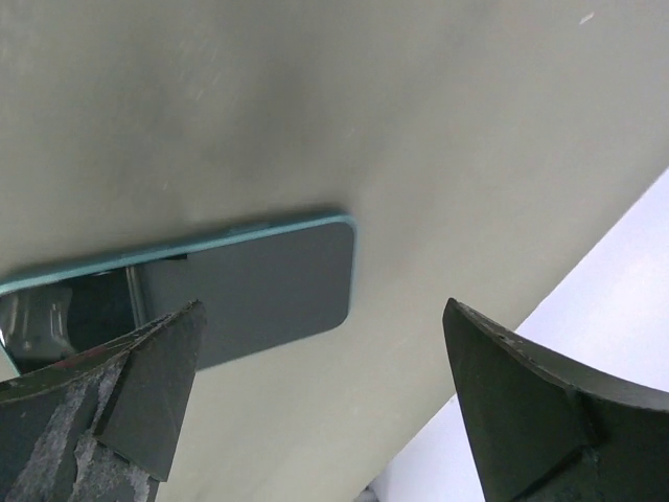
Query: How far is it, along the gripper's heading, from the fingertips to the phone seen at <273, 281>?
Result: 3 centimetres
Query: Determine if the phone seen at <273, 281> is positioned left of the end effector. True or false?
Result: True
